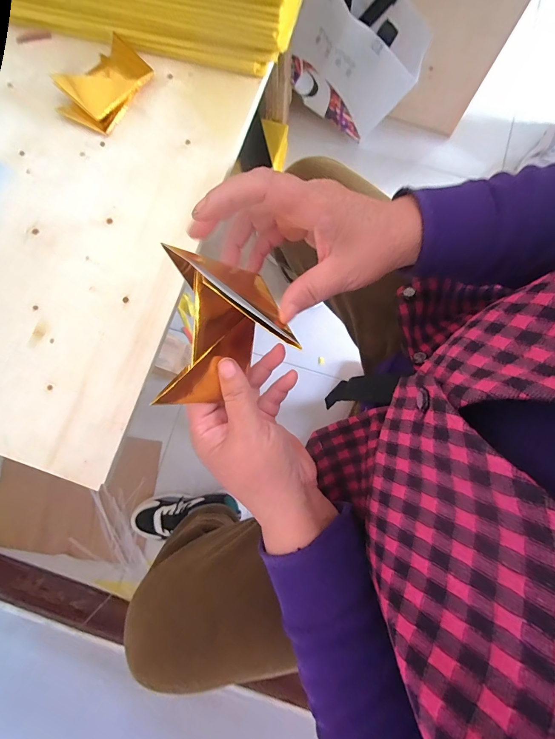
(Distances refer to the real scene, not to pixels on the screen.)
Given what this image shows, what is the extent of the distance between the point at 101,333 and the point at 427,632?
39.9 centimetres

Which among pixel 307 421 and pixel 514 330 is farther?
pixel 307 421

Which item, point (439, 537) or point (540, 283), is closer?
point (439, 537)

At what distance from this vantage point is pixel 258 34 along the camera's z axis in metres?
0.40

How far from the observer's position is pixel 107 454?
14.75 inches

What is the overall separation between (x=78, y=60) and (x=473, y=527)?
0.67 m

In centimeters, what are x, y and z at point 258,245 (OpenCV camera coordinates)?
(-1.5, -9.4, 25.3)

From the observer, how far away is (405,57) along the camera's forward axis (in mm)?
654

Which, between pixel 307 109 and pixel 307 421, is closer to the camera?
pixel 307 421

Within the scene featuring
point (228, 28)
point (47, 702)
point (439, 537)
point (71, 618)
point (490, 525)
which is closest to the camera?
point (490, 525)

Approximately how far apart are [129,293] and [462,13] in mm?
865

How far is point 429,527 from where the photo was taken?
7.24 inches

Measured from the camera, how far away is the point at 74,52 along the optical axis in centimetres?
45.4

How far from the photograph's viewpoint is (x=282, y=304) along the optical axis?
21.3 cm

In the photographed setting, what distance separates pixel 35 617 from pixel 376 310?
79.1 centimetres

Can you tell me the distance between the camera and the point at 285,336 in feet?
0.69

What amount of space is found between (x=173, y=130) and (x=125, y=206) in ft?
0.39

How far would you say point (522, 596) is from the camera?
0.14 m

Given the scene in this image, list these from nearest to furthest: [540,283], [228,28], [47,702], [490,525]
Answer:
[490,525]
[540,283]
[228,28]
[47,702]

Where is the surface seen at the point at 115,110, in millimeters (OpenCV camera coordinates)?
(-208, -333, 433)

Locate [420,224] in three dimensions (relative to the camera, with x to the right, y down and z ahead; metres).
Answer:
(0.094, -0.095, 0.222)

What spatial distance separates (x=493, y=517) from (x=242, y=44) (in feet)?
1.82

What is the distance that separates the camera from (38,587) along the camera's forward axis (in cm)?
69.4
